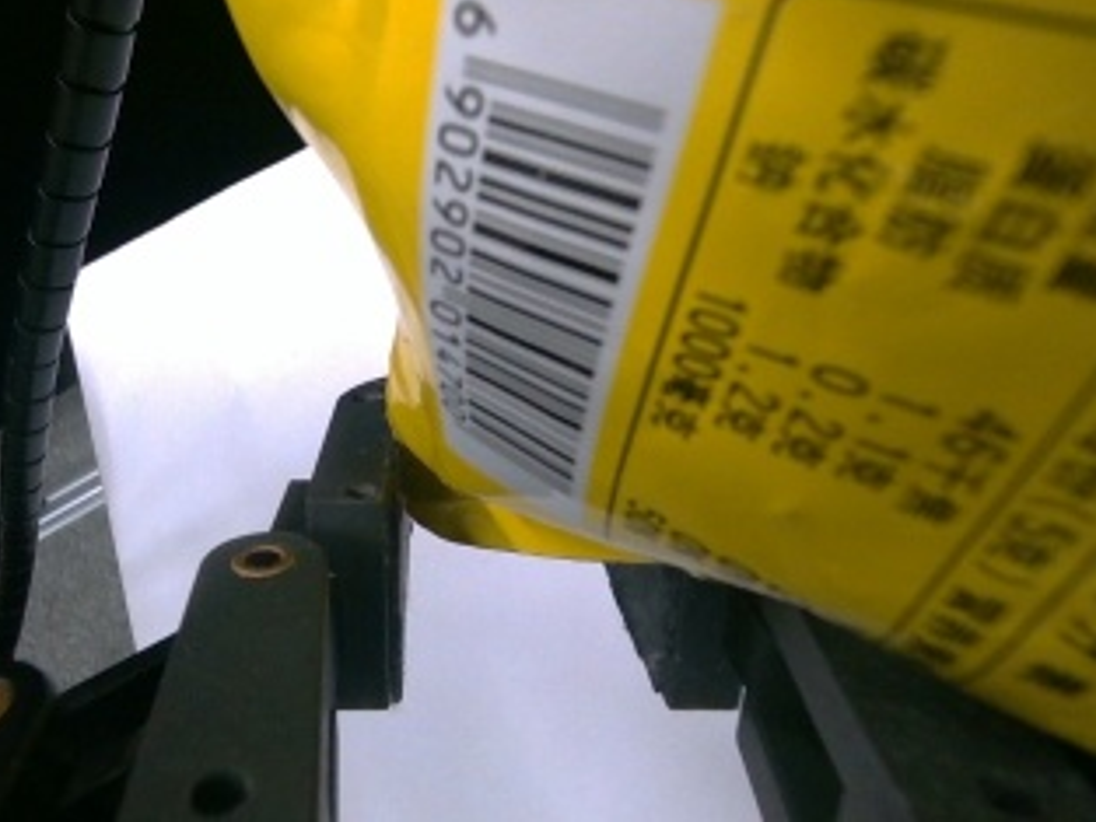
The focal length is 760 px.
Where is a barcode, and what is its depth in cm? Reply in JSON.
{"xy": [565, 162], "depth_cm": 5.9}
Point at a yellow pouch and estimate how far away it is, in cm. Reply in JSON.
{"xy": [775, 218], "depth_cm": 5.4}
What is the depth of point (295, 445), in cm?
27.7
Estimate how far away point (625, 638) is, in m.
0.20
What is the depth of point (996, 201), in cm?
4.7
